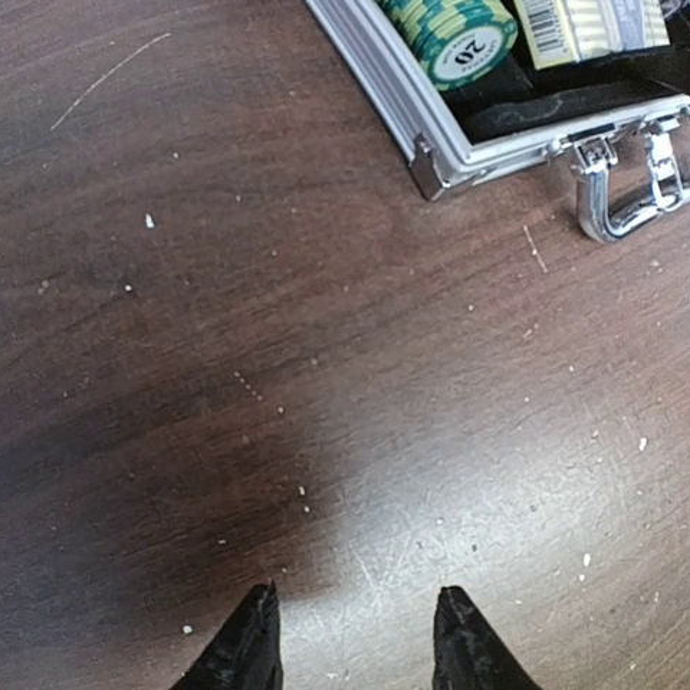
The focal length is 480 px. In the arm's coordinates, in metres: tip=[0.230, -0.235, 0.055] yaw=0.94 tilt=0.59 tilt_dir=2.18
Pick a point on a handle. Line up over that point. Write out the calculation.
Handle: pixel (670, 193)
Where the gripper would land: (323, 553)
Offset right in the picture: about 0.141 m
Offset up in the picture: about 0.131 m
Picture right, in the arm's axes = (cos(yaw), sin(yaw)) = (cos(0.94), sin(0.94)) = (0.590, 0.808)
Picture up, in the arm's axes = (-sin(yaw), cos(yaw)) = (-0.808, 0.590)
Move = offset right * picture right + offset up * picture up = 0.141 * (0.590, 0.808) + 0.131 * (-0.808, 0.590) = (-0.023, 0.191) m
Target = tip + move = (0.230, -0.235) + (-0.023, 0.191) = (0.207, -0.044) m
Distance to move = sqrt((-0.023)^2 + 0.191^2) = 0.192 m
Lined up to begin with (within 0.02 m)? 0.192 >= 0.02, so no
